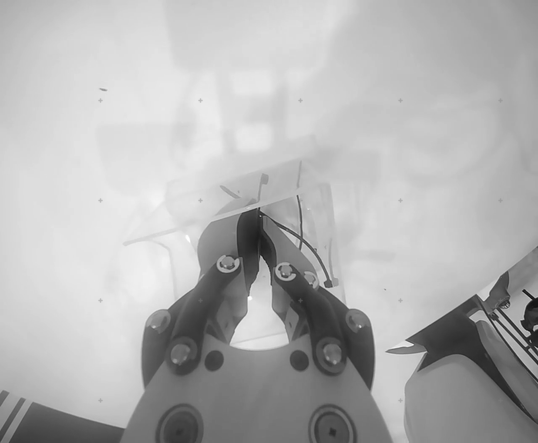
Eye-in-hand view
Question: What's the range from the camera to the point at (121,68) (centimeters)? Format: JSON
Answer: {"answer_cm": 9.0}

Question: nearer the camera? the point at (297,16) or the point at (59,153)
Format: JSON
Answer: {"answer": "point at (297,16)"}

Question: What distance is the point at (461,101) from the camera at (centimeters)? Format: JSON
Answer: {"answer_cm": 9.8}

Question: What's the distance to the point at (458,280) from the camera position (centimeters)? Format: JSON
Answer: {"answer_cm": 16.8}

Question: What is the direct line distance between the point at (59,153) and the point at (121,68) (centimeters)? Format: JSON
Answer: {"answer_cm": 6.3}

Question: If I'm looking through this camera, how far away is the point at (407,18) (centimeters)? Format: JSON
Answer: {"answer_cm": 8.2}

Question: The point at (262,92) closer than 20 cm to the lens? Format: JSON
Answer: {"answer": true}

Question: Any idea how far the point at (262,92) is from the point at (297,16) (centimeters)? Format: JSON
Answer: {"answer_cm": 3.4}

